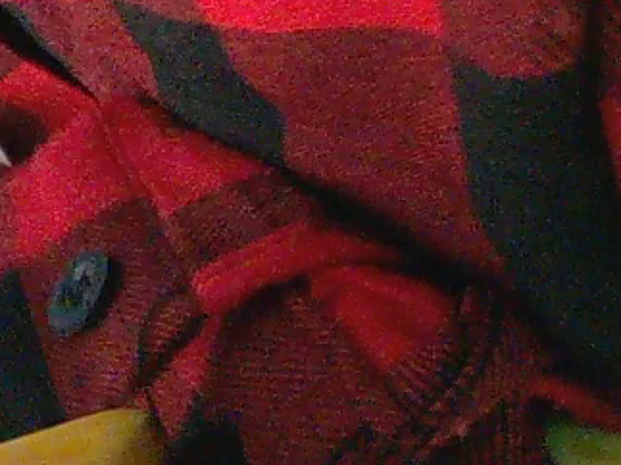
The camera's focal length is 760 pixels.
For this image, determine the depth of the point at (397, 392).
Answer:
7.9 centimetres
For this image, determine the depth of the point at (593, 444).
Answer:
8.1 centimetres
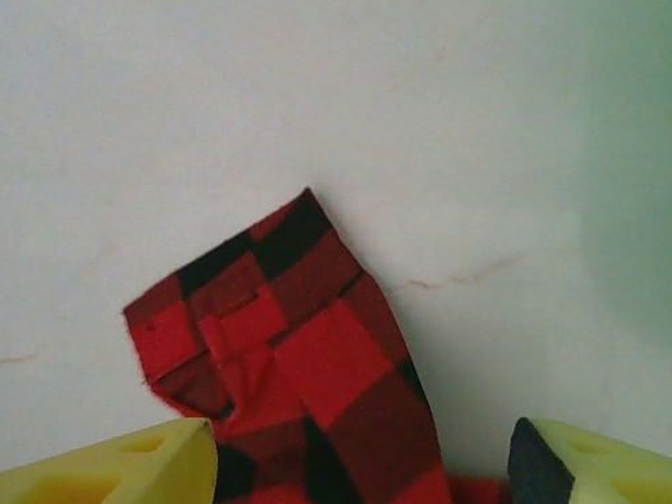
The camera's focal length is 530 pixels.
For this image, determine the depth of the point at (33, 249).
Answer:
26.4 centimetres
For this image, determine the depth of the point at (588, 91).
Answer:
20.0 centimetres
